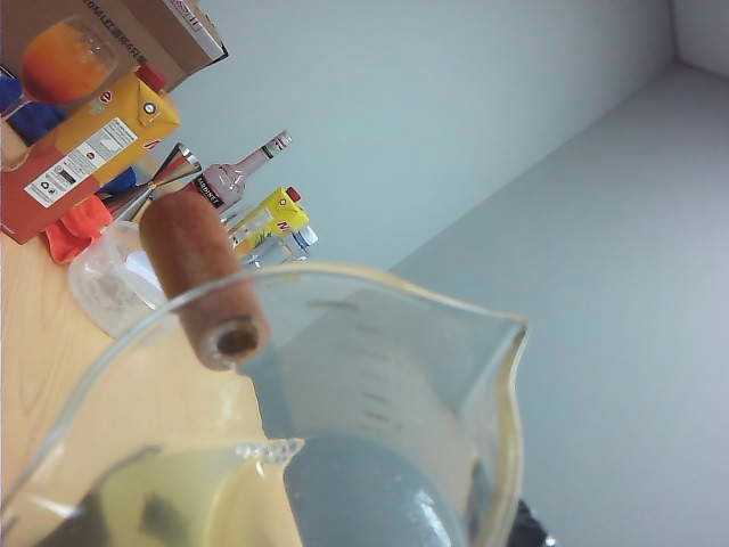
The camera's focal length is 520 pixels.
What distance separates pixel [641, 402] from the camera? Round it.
1.6 m.
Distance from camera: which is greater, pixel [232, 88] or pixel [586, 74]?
Pixel [586, 74].
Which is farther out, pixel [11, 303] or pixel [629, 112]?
Pixel [629, 112].
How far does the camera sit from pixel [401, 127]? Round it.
2.0 m.
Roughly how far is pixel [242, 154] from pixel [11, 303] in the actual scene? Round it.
1.4 m.
